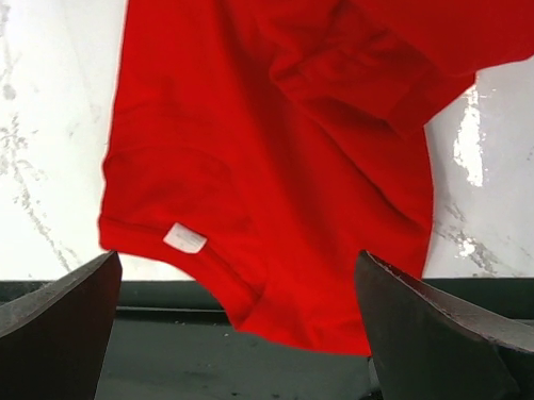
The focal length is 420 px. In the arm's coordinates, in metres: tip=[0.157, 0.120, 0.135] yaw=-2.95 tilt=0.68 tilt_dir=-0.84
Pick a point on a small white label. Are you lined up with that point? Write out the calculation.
Small white label: pixel (184, 237)
Going straight down, the gripper lands at: (307, 191)
Offset right in the picture ≈ -0.087 m
Offset up in the picture ≈ -0.043 m
Picture right, in the arm's axes = (cos(yaw), sin(yaw)) = (cos(-2.95), sin(-2.95)) = (-0.982, -0.190)
Picture up, in the arm's axes = (-sin(yaw), cos(yaw)) = (0.190, -0.982)
Move = offset right × picture right + offset up × picture up = -0.087 × (-0.982, -0.190) + (-0.043) × (0.190, -0.982) = (0.077, 0.059) m
New position = tip + move = (0.157, 0.120) + (0.077, 0.059) = (0.234, 0.179) m
Length of the move = √(0.077² + 0.059²) = 0.097 m
Lined up (within 0.02 m)? 0.097 ≥ 0.02, so no
